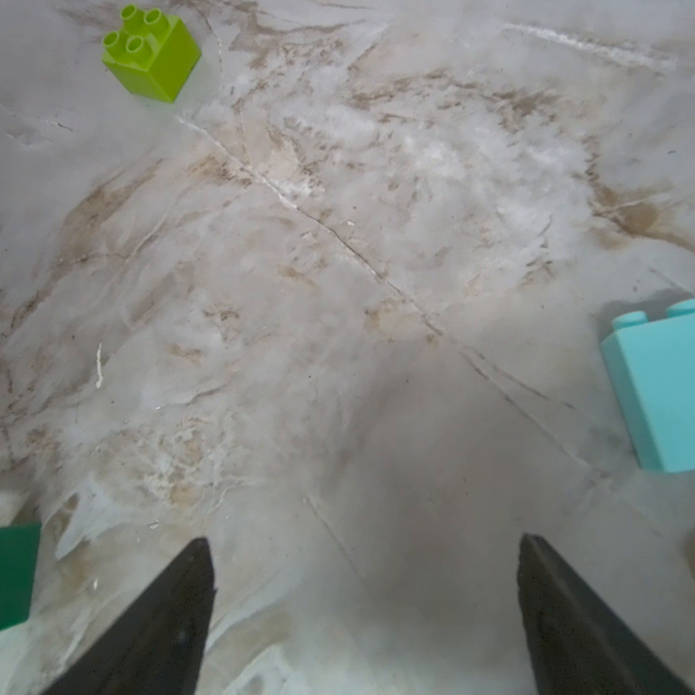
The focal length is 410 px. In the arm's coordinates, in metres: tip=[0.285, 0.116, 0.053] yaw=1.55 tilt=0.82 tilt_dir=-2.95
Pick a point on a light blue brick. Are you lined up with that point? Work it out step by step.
Light blue brick: at (685, 374)
Where the gripper would land if lowered straight down: (398, 537)
Gap right in the image ≈ 0.084 m
Gap up in the image ≈ 0.044 m
Image right, in the arm's axes = (cos(yaw), sin(yaw)) = (cos(1.55), sin(1.55)) = (0.021, 1.000)
Image up, in the arm's axes = (-sin(yaw), cos(yaw)) = (-1.000, 0.021)
Move = gap right × image right + gap up × image up = 0.084 × (0.021, 1.000) + 0.044 × (-1.000, 0.021) = (-0.042, 0.085) m
Target = tip + move = (0.285, 0.116) + (-0.042, 0.085) = (0.243, 0.201) m
Distance to move = √((-0.042)² + 0.085²) = 0.095 m
Lined up (within 0.02 m)? 0.095 ≥ 0.02, so no
